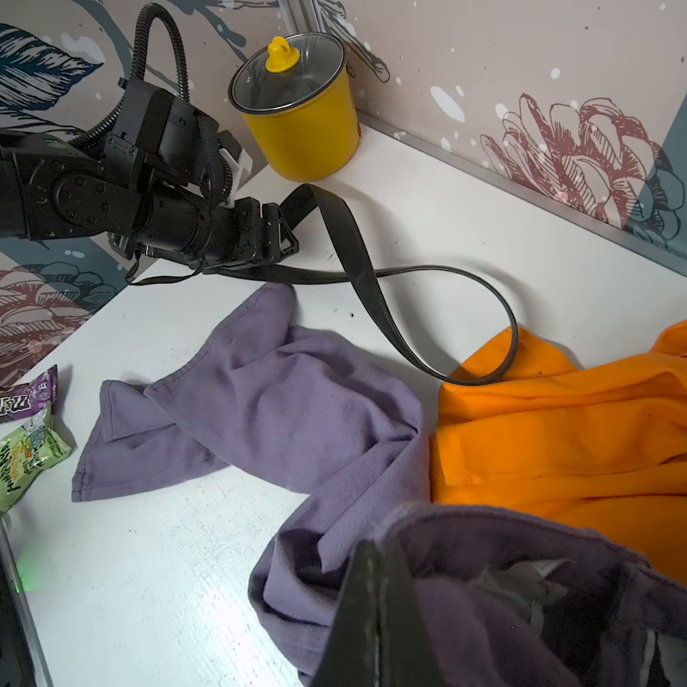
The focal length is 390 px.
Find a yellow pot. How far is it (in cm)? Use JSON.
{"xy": [290, 87], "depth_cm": 51.4}
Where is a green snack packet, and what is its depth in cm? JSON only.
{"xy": [31, 449], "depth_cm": 46.9}
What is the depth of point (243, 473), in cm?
41.7
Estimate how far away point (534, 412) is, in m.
0.347
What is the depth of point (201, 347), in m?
0.491
